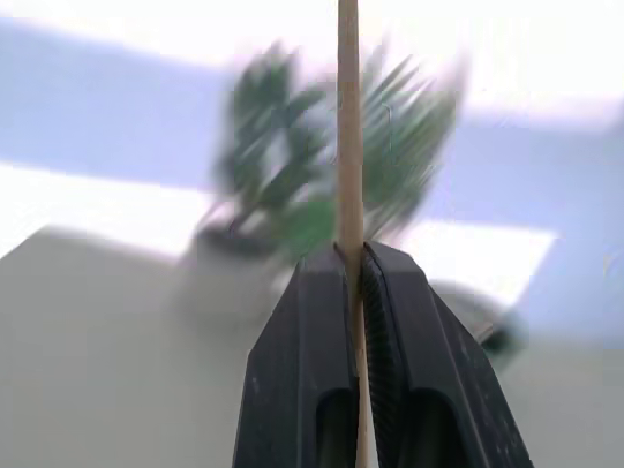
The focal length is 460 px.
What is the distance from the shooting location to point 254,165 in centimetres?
45.3

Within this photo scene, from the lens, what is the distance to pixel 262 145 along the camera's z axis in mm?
448

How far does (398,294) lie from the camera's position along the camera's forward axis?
7.4cm

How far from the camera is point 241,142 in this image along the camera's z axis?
452 mm

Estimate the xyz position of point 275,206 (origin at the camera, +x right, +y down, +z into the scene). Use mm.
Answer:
(-38, -28, 463)

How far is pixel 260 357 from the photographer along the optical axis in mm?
67

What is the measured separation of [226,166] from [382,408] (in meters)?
0.416

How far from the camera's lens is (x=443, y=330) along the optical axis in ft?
0.225

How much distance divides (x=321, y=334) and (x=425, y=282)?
22 mm

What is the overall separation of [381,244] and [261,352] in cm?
3.8

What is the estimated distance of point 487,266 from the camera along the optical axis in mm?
808

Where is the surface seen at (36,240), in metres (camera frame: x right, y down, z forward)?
(-0.330, 0.008, 0.537)

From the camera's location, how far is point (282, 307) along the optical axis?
0.076 m

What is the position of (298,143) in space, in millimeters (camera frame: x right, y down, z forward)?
(-14, -88, 440)

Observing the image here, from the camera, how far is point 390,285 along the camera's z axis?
76 mm
